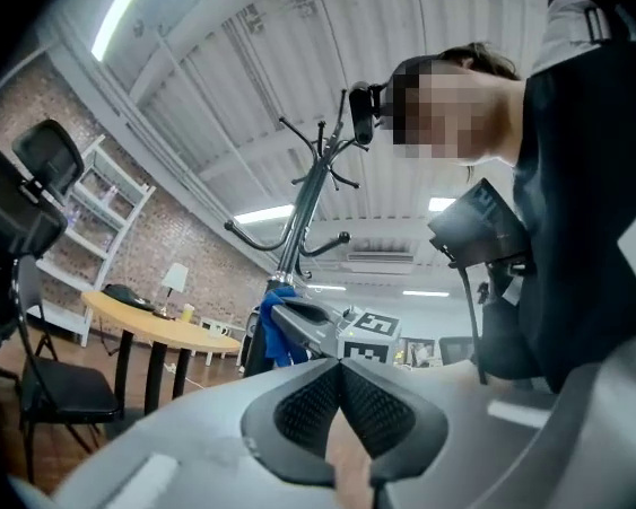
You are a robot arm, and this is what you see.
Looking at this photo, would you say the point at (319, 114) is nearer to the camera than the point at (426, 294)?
yes

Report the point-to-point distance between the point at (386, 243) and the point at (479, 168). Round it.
roughly 2.1 m

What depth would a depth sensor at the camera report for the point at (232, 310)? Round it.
roughly 3.5 m

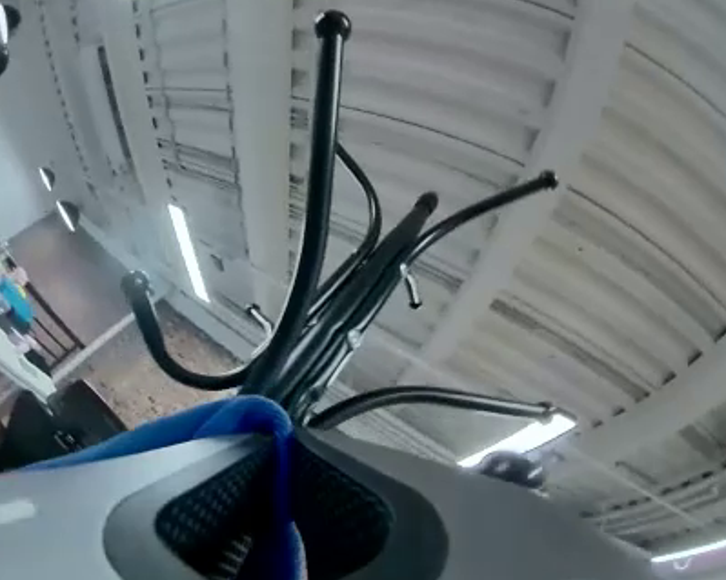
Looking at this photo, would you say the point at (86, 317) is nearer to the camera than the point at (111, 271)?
yes

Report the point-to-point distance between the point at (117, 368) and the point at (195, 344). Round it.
roughly 1.1 m

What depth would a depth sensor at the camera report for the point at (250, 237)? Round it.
roughly 2.0 m

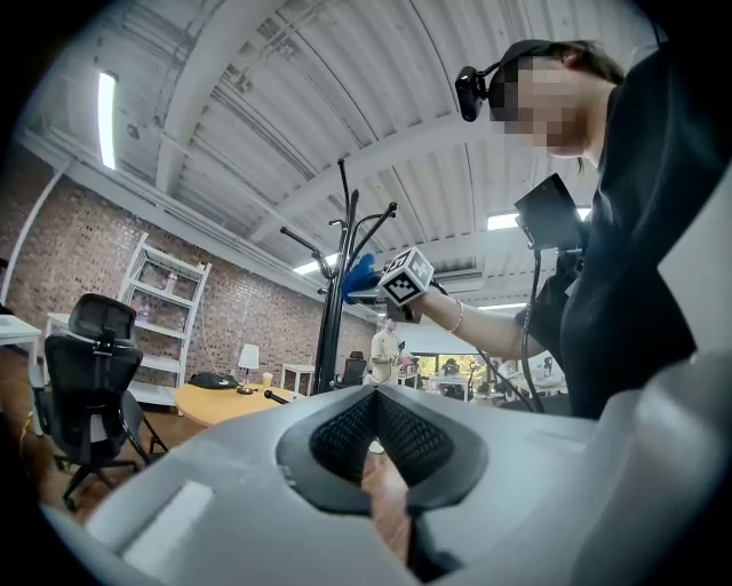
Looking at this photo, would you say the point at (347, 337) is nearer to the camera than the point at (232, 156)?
no

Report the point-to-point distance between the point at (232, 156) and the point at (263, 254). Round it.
roughly 1.6 m

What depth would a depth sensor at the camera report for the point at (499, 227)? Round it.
roughly 1.4 m

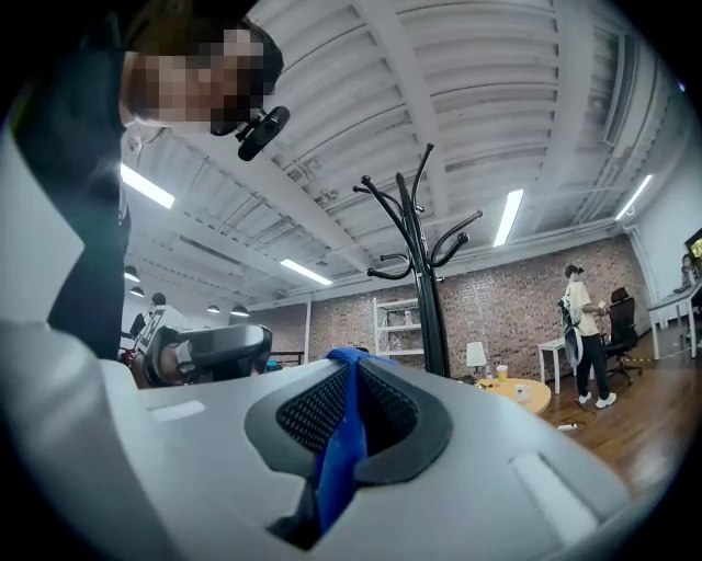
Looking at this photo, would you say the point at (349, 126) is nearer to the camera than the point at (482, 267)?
yes

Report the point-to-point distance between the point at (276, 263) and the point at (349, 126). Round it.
roughly 3.1 m

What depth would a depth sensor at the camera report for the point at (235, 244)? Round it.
roughly 2.8 m

